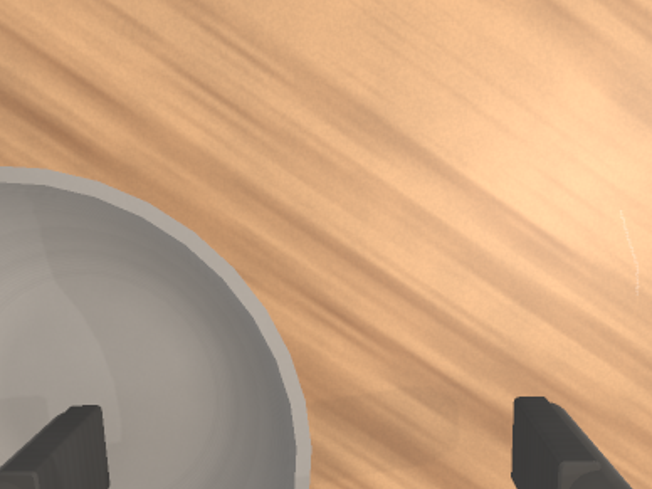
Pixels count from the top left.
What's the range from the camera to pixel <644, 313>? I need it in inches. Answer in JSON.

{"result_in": 5.1}

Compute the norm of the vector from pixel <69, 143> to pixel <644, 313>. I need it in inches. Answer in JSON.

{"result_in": 5.8}

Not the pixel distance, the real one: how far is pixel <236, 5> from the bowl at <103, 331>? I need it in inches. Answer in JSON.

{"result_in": 3.3}

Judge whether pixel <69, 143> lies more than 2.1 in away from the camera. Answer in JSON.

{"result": true}

